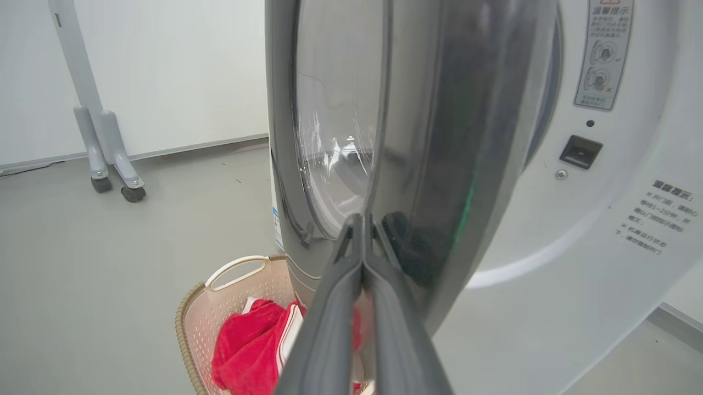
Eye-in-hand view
[request] Estimate the distance that separates the surface at column 545, row 355 and the surface at column 221, row 381. Give it in mm.
[reply] ~404 mm
[request] Could you work out the distance between the surface at column 84, row 70 and the surface at column 84, row 48 in mm?
[reply] ~58 mm
[request] Depth estimate for the surface at column 280, row 264, please. Give it in mm.
[reply] ~480 mm
[request] In terms of depth, which comes first from the camera: the surface at column 545, row 355 or the surface at column 84, row 70?
[reply] the surface at column 545, row 355
